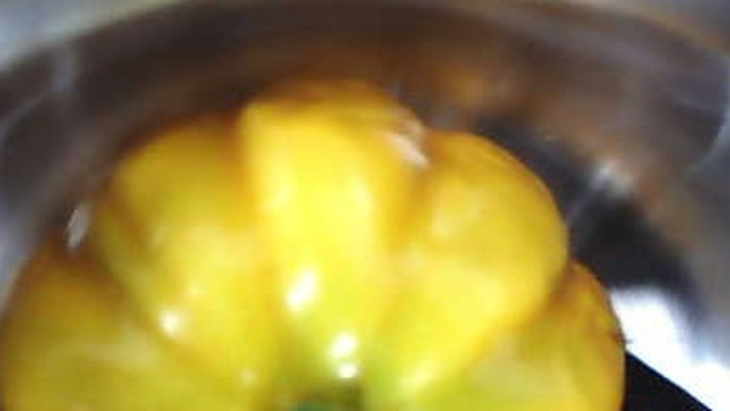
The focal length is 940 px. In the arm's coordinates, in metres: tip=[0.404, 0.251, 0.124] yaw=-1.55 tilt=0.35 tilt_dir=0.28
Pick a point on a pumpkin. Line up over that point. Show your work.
Pumpkin: at (303, 370)
Going straight down, the gripper lands at: (305, 383)
Error right in the picture ≈ 0.002 m
Error up in the picture ≈ 0.009 m
Picture right, in the arm's axes = (cos(yaw), sin(yaw)) = (cos(-1.55), sin(-1.55)) = (0.021, -1.000)
Picture up, in the arm's axes = (-sin(yaw), cos(yaw)) = (1.000, 0.021)
Move = error right * picture right + error up * picture up = 0.002 * (0.021, -1.000) + 0.009 * (1.000, 0.021) = (0.009, -0.002) m
Target = tip + move = (0.404, 0.251) + (0.009, -0.002) = (0.413, 0.249) m
Length of the move = sqrt(0.009^2 + (-0.002)^2) = 0.009 m
Lined up already (within 0.02 m)? 0.009 < 0.02, so yes
